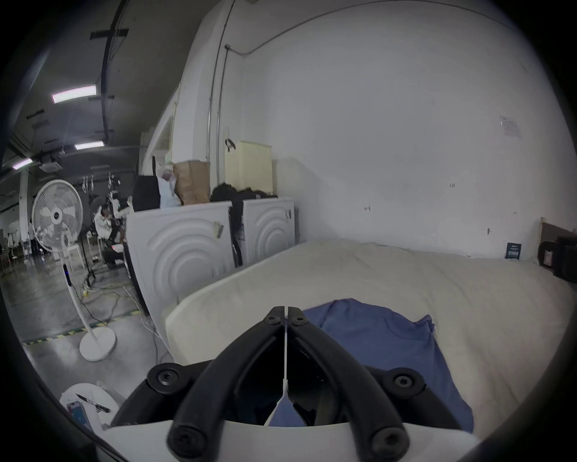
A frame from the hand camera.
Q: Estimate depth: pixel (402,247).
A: 1056 mm.
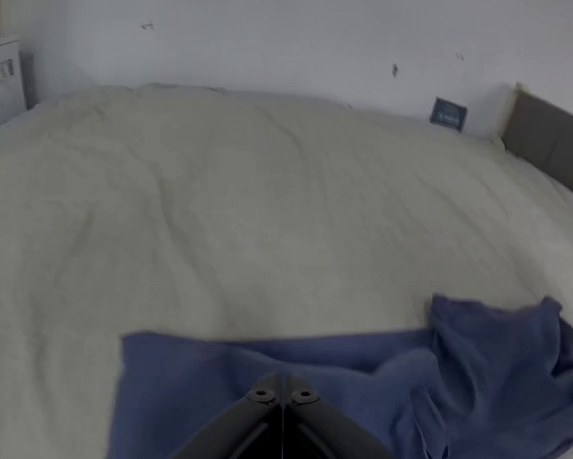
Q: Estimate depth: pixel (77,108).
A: 635 mm.
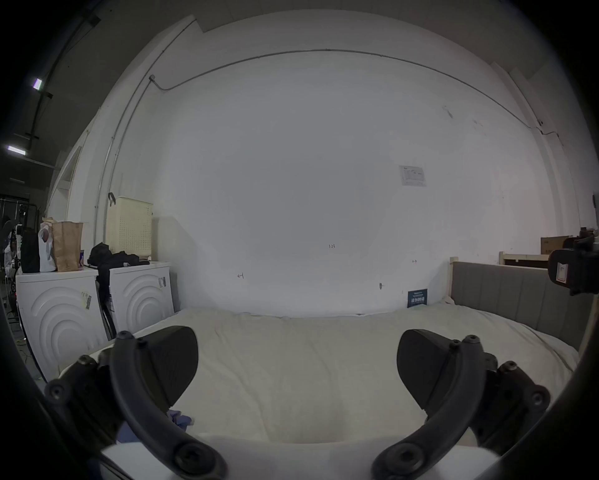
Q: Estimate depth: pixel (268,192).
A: 1203 mm.
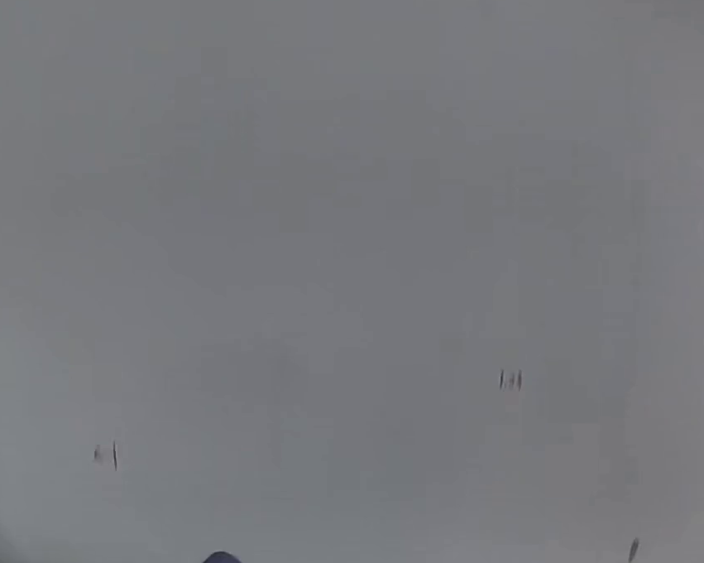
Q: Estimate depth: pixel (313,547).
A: 660 mm.
